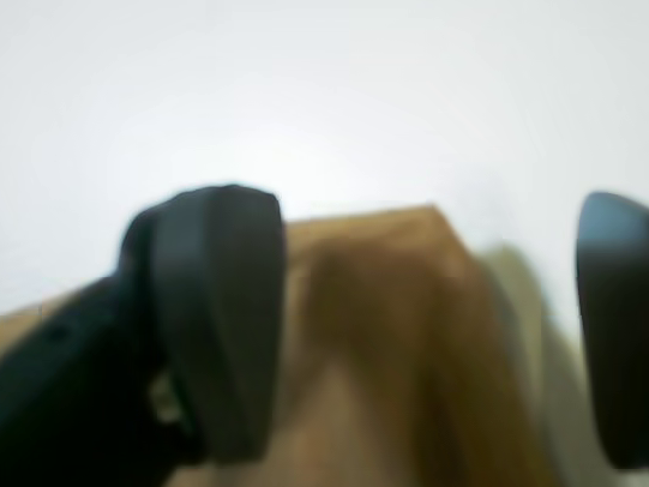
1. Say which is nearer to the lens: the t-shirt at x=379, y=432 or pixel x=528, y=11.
The t-shirt at x=379, y=432.
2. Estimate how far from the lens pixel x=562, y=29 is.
15.8 centimetres.
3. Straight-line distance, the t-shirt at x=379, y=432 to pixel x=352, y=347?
2.0 centimetres.
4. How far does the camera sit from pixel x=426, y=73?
17.2 centimetres.
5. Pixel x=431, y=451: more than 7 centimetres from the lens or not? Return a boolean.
True
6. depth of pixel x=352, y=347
14.0 centimetres.
